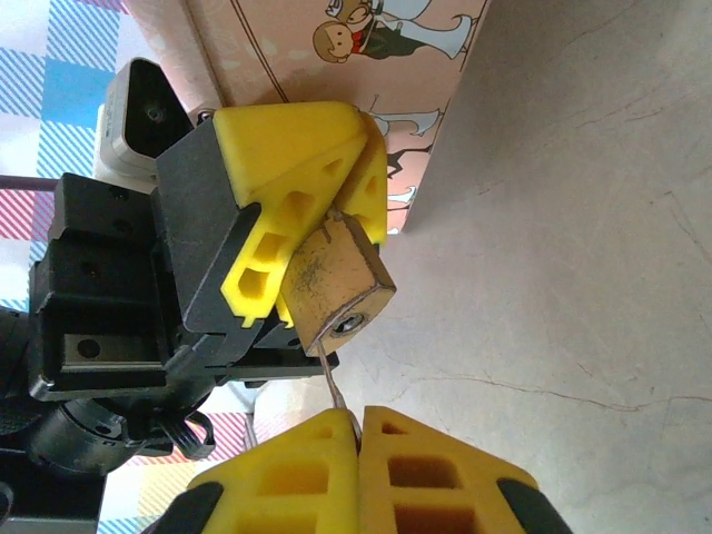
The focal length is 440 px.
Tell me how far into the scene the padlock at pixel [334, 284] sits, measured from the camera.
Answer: 10.9 centimetres
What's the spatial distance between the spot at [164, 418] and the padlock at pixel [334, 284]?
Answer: 10.0 centimetres
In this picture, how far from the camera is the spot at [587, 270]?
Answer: 13.7 centimetres
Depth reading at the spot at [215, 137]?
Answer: 11.6 centimetres
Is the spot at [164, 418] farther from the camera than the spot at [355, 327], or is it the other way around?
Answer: the spot at [164, 418]
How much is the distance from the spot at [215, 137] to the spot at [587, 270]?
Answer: 11.8 centimetres
